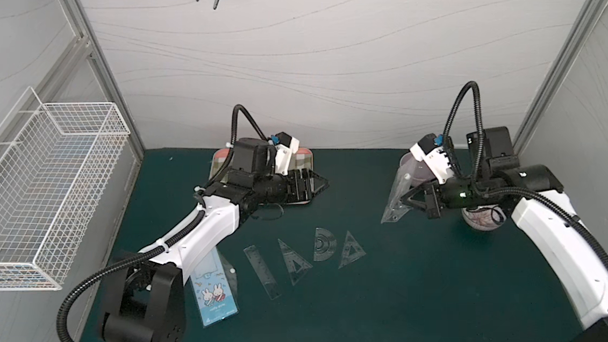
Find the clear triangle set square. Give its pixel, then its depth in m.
(351, 256), 1.007 m
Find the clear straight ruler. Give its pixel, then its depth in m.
(253, 255), 1.008 m
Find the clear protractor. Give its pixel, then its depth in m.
(324, 243), 1.029 m
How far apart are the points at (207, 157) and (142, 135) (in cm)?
21.2
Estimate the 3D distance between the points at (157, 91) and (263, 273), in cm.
58.3
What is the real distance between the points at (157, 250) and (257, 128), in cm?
37.3
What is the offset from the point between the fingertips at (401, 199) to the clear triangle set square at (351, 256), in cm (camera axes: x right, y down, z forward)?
-8.2, 15.2, 21.4
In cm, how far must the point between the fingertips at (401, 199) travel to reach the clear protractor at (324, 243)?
30.5
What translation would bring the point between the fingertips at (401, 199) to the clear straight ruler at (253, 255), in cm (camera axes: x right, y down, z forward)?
-33.3, 14.9, 21.5
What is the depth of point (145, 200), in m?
1.118
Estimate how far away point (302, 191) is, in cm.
79.2
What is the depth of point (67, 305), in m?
0.434
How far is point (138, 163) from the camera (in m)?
1.249
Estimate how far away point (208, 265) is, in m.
0.978
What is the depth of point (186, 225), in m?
0.575
